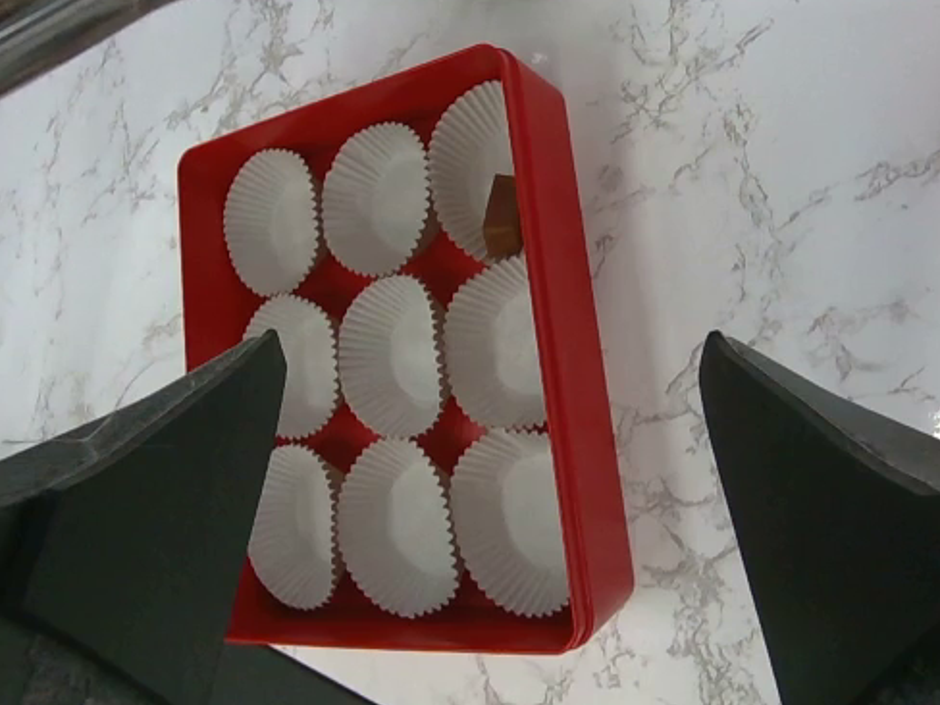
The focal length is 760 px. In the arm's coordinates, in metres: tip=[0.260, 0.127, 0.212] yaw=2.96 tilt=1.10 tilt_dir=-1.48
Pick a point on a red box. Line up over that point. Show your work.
Red box: pixel (417, 95)
Spot straight below the gripper: (707, 365)
Gap right in the picture ≈ -0.122 m
Gap up in the picture ≈ 0.130 m
Picture right, in the arm's axes = (cos(yaw), sin(yaw)) = (cos(2.96), sin(2.96)) = (-0.984, 0.181)
Picture up, in the arm's axes = (-sin(yaw), cos(yaw)) = (-0.181, -0.984)
Move = gap right * picture right + gap up * picture up = -0.122 * (-0.984, 0.181) + 0.130 * (-0.181, -0.984) = (0.097, -0.150) m
Goal = tip + move = (0.260, 0.127) + (0.097, -0.150) = (0.357, -0.023) m
Length of the move = sqrt(0.097^2 + (-0.150)^2) = 0.179 m
Already lined up (within 0.02 m)? 0.179 >= 0.02, so no
